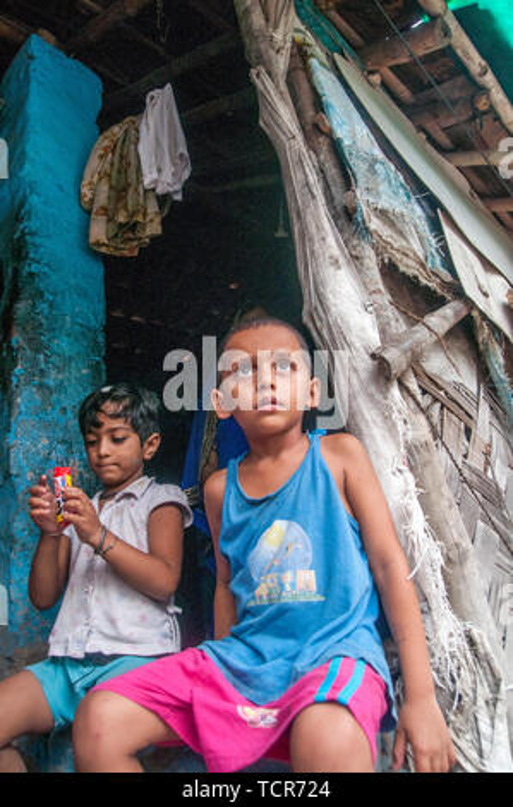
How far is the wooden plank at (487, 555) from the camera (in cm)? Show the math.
Endpoints: (486, 524), (486, 589)
True size ~ 21.1 cm
Size in pixels = 589 - 524 = 65 px
Focal length ~ 570 px
Depth = focal length * true size / size in pixels = 570 * 21.1 / 65 = 185.0 cm
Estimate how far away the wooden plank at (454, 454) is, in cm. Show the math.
Endpoints: (448, 411), (457, 501)
True size ~ 31.8 cm
Size in pixels = sqrt((457 - 448)**2 + (501 - 411)**2) = 90 px
Depth = focal length * true size / size in pixels = 570 * 31.8 / 90 = 201.4 cm
